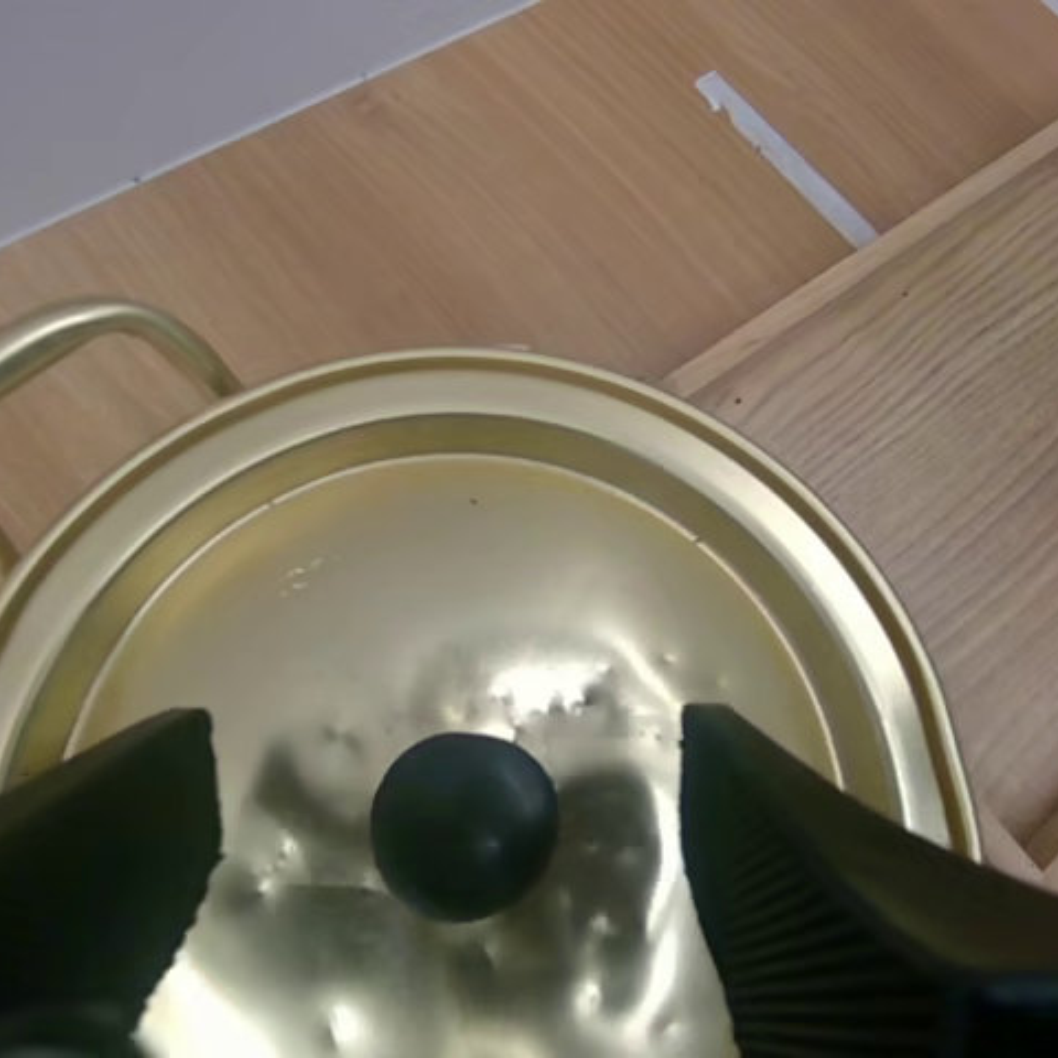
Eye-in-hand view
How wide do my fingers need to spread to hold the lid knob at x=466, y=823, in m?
0.026 metres
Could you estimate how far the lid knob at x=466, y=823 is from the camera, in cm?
11.3 centimetres
